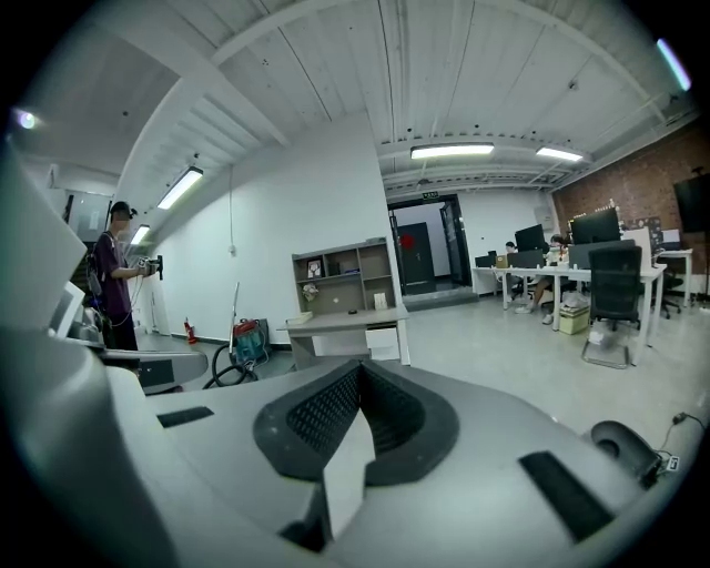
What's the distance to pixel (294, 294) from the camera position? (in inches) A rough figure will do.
~67 inches

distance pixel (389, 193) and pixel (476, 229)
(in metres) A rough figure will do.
~2.30 metres

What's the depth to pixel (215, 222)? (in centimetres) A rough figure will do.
~195 centimetres

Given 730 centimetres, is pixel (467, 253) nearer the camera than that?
yes

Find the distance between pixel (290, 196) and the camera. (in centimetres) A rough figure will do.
~166 centimetres

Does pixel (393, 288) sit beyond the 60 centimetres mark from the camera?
yes

